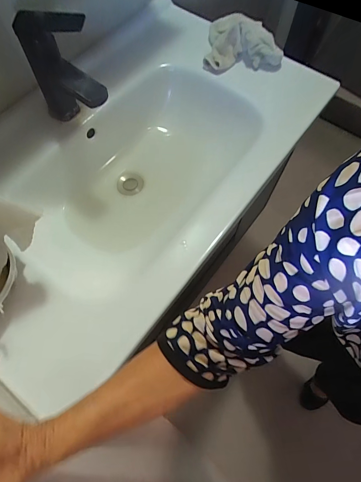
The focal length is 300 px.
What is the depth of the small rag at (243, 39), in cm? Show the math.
Endpoints: (203, 58), (283, 57)
Actual size ≈ 17.3 cm
Size in the image = sqrt((283 - 203)^2 + (58 - 57)^2) = 80 px
Depth = focal length * actual size / size in the image = 300 * 17.3 / 80 = 64.9 cm
